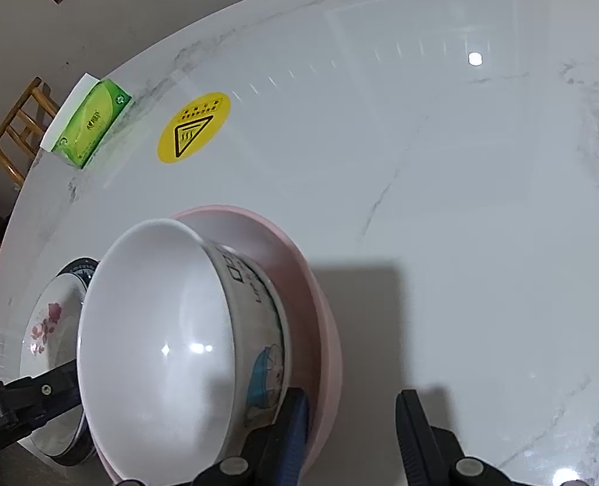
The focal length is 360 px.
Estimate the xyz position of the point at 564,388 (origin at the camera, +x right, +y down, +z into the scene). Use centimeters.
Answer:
(13.8, 7.2, 13.8)

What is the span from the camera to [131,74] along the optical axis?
0.573 metres

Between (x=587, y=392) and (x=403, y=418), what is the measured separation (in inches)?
5.04

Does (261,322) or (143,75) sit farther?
(143,75)

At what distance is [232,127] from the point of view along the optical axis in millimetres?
336

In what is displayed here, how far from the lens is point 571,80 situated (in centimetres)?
21.3

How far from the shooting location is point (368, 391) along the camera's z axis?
183 millimetres

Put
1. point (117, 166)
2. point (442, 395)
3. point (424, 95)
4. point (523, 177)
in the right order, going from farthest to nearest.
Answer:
point (117, 166) → point (424, 95) → point (523, 177) → point (442, 395)

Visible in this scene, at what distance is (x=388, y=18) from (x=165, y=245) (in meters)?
0.339

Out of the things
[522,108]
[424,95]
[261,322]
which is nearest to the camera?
[261,322]

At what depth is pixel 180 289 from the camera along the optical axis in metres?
0.162

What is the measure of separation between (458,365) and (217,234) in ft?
0.456

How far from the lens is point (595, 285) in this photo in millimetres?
151

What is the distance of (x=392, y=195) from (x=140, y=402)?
0.195m

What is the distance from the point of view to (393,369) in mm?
183

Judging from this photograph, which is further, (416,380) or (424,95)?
(424,95)

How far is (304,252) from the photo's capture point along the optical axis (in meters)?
0.239

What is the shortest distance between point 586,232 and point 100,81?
619mm

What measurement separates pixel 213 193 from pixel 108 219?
16.0cm

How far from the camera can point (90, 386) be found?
14.9 cm

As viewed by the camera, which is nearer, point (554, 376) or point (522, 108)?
point (554, 376)

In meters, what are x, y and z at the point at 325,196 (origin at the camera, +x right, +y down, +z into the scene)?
(0.018, -0.033, 0.252)

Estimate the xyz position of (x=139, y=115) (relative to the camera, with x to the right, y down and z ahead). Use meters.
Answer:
(-0.232, -0.190, 0.458)
